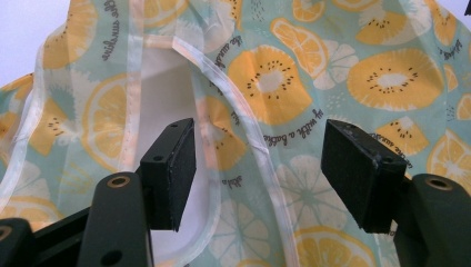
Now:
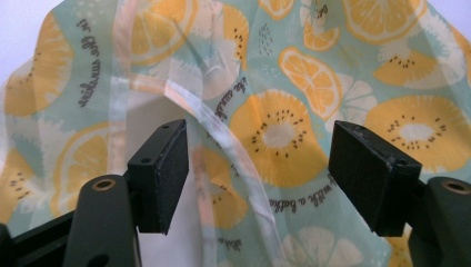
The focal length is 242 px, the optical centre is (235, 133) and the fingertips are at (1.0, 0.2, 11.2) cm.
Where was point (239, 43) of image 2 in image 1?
[233, 5]
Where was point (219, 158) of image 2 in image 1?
[220, 103]
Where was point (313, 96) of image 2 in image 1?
[302, 57]
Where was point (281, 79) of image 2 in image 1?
[272, 39]
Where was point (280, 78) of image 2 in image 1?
[271, 38]
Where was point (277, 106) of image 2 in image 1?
[268, 58]
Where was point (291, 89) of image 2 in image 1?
[281, 47]
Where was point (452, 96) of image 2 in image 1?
[421, 45]
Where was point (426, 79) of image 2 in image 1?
[399, 35]
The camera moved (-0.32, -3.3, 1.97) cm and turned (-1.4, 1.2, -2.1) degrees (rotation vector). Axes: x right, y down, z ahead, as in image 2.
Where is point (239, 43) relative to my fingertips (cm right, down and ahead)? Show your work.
Same point in image 1: (233, 5)
Lens distortion: small
Without the rotation = (233, 5) rotated by (1.4, -1.2, 2.1) degrees = (233, -3)
Parallax in y = -3 - 43 = -46 px
Pixels from centre = -3 - 133 = -136 px
Depth = (focal length * move down - pixels from centre * move ahead) / parallax = (242 * (-3.3) - (-136) * 1.97) / (-46) = (-798.6 - (-267.92)) / (-46) = -530.68 / (-46) = 11.5 cm
Right of the camera = (x - centre x) * depth / focal length = (239 - 235) * 11.5 / 242 = 0.2 cm
Down from the camera = (y - centre y) * depth / focal length = (43 - 133) * 11.5 / 242 = -4.3 cm
Offset = (right, down, depth) - fingertips = (0.2, -4.3, 11.5) - (1.0, 0.2, 11.2) = (-0.8, -4.5, 0.3) cm
Between the fingers? no
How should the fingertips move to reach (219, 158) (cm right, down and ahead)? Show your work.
Same point in image 1: (220, 103)
Lens distortion: small
Without the rotation = (220, 103) rotated by (1.4, -1.2, 2.1) degrees = (216, 96)
Parallax in y = 96 - 158 = -62 px
Pixels from centre = 96 - 133 = -37 px
Depth = (focal length * move down - pixels from centre * move ahead) / parallax = (242 * (-3.3) - (-37) * 1.97) / (-62) = (-798.6 - (-72.89)) / (-62) = -725.71 / (-62) = 11.7 cm
Right of the camera = (x - centre x) * depth / focal length = (219 - 235) * 11.7 / 242 = -0.8 cm
Down from the camera = (y - centre y) * depth / focal length = (158 - 133) * 11.7 / 242 = 1.2 cm
Offset = (right, down, depth) - fingertips = (-0.8, 1.2, 11.7) - (1.0, 0.2, 11.2) = (-1.8, 1.0, 0.5) cm
Between the fingers? maybe
